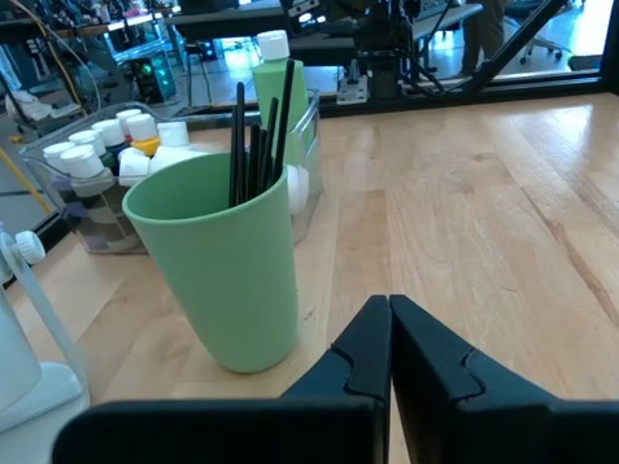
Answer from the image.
The camera depth at the point at (219,200) is 0.28 meters.
The distance from the camera to the point at (565,71) exceeds that to the point at (487,243) by 0.34 meters.
The distance between the lens and the point at (582,303) is 0.27 meters.
Relative to the camera, the point at (354,206) sits at a depth of 0.44 meters.
Depth-wise, of the point at (107,30) and the point at (335,113), the nearer is the point at (335,113).
Straight-line distance, the point at (487,243) to the point at (565,71): 0.54 meters.
